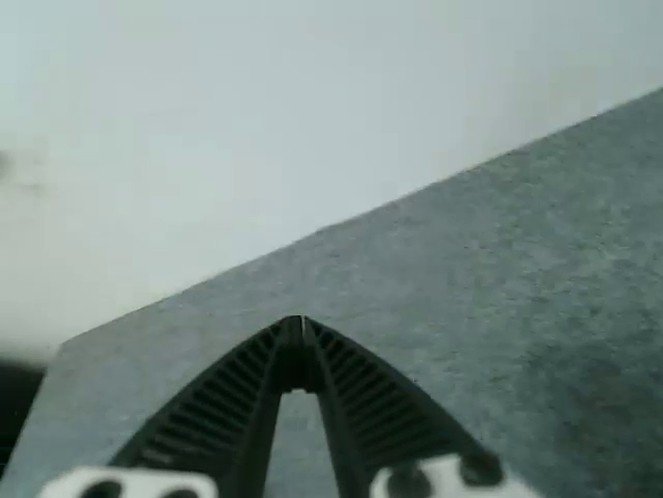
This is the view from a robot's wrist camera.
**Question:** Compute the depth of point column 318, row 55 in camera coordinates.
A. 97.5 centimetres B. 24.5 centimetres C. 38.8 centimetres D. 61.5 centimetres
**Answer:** C

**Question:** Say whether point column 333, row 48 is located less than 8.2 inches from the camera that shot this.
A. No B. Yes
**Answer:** A

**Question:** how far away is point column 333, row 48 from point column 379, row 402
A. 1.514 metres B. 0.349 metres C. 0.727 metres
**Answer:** B

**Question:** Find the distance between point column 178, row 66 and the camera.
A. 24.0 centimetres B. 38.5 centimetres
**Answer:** B

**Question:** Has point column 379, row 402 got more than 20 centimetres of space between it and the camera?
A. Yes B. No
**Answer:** B

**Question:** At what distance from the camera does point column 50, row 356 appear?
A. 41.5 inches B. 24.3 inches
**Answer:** B

